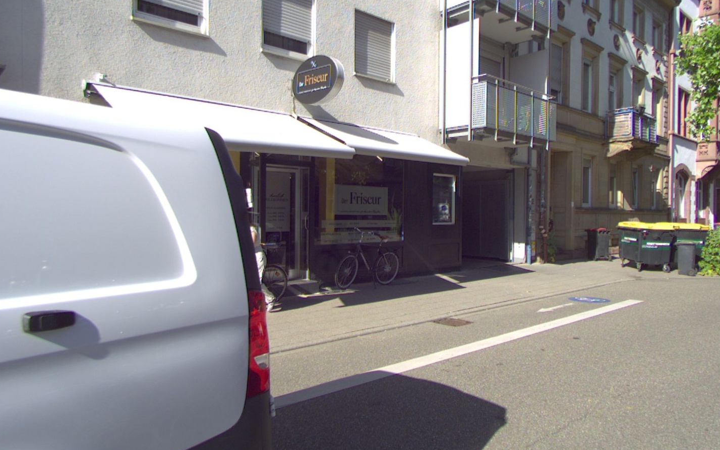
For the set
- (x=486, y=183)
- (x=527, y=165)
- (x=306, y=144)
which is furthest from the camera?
(x=486, y=183)

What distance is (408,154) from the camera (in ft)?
30.1

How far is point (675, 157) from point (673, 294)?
16.5 m

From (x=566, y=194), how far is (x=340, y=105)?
10.3 meters

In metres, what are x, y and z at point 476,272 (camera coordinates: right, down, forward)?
(2.86, 1.12, 12.47)

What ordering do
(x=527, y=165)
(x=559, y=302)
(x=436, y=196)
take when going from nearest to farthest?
(x=559, y=302)
(x=436, y=196)
(x=527, y=165)

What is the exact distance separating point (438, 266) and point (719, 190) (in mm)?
28898

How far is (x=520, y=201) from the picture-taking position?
15.3 metres

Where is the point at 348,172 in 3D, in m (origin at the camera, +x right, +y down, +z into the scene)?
(-0.29, -1.30, 12.98)

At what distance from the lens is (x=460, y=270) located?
498 inches

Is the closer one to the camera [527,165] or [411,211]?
[411,211]

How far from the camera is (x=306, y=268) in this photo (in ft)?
32.1

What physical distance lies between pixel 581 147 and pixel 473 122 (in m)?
7.69

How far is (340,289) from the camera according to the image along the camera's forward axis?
9.58 metres

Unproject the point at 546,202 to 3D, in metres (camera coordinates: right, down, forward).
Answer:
(5.72, -0.69, 15.64)

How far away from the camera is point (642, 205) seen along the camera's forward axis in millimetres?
21647

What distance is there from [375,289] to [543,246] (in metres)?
7.88

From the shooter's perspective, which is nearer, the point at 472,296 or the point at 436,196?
the point at 472,296

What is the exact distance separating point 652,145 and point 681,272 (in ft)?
23.7

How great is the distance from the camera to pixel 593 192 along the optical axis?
1848 centimetres

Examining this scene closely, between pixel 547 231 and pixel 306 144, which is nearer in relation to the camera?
pixel 306 144

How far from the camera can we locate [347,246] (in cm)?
1009

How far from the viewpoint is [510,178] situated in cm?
1535
